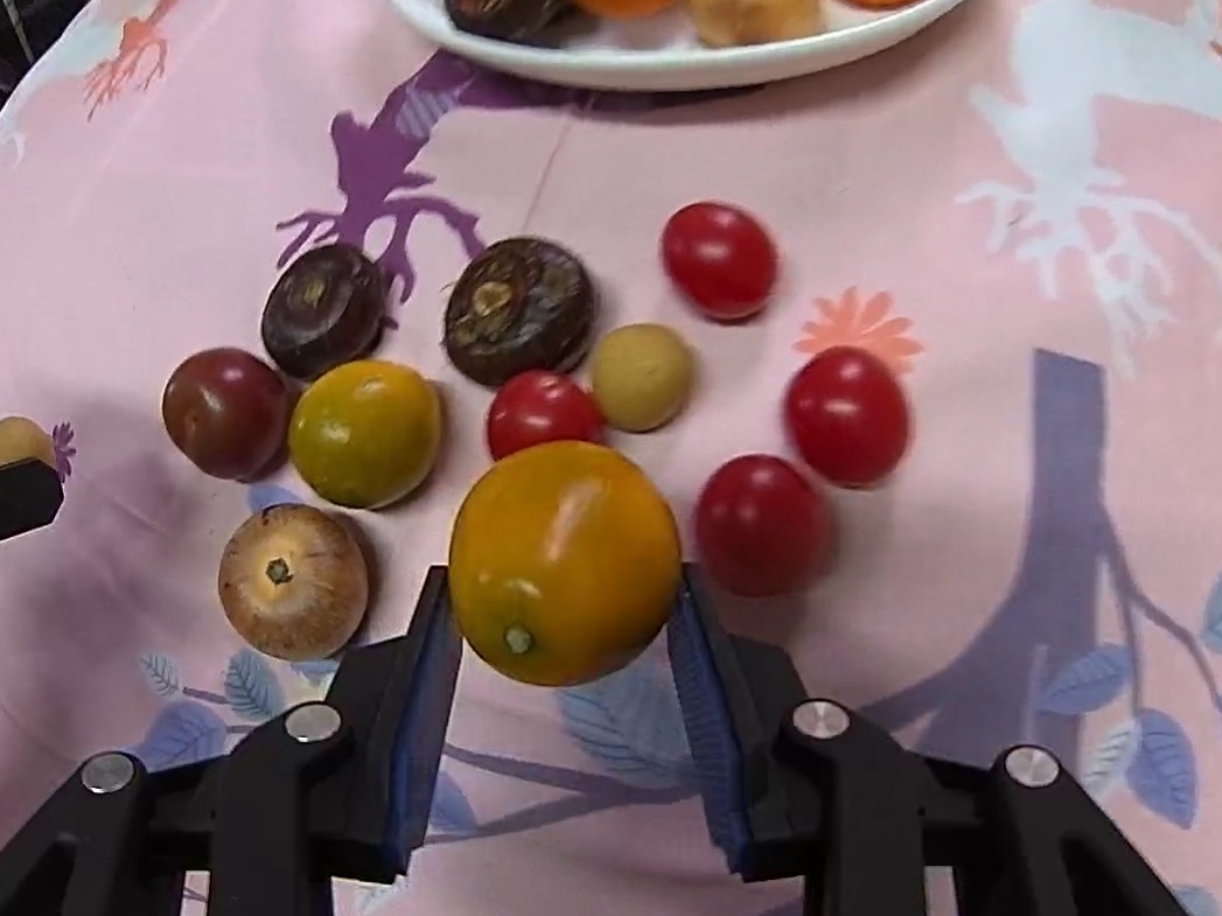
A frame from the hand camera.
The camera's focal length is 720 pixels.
width of the cherry tomato at (718, 256) in scene: 33 millimeters
the cherry tomato at (718, 256) observed depth: 177 millimeters
